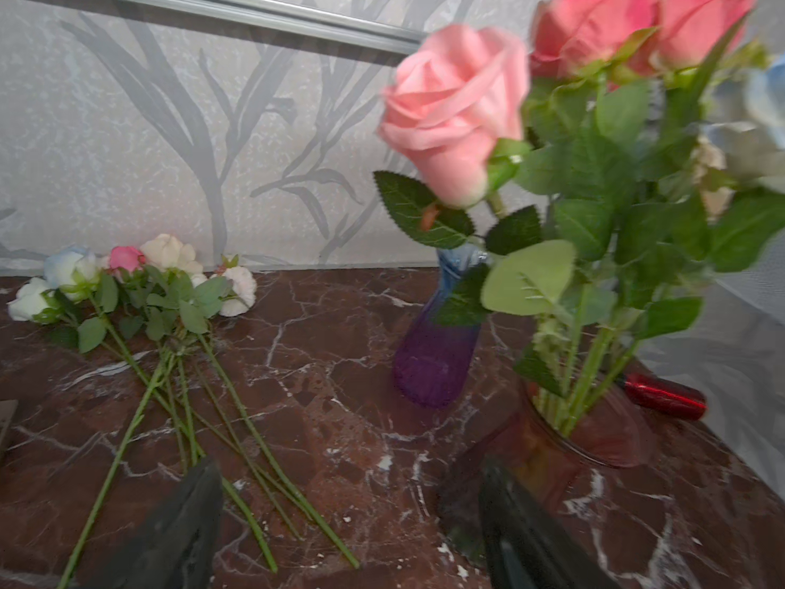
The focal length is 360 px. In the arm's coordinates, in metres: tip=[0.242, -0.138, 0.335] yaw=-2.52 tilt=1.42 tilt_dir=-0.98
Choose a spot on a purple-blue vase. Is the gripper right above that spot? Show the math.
Purple-blue vase: pixel (436, 353)
Going straight down, the gripper lands: below the picture
Error right in the picture ~ 0.167 m
Error up in the picture ~ 0.273 m
Picture right, in the arm's axes = (cos(yaw), sin(yaw)) = (cos(-2.52), sin(-2.52)) = (-0.813, -0.582)
Picture up, in the arm's axes = (-sin(yaw), cos(yaw)) = (0.582, -0.813)
Move = error right * picture right + error up * picture up = 0.167 * (-0.813, -0.582) + 0.273 * (0.582, -0.813) = (0.023, -0.319) m
Target = tip + move = (0.242, -0.138) + (0.023, -0.319) = (0.265, -0.457) m
Distance to move = sqrt(0.023**2 + (-0.319)**2) = 0.320 m
Lined up (within 0.02 m)? 0.320 >= 0.02, so no
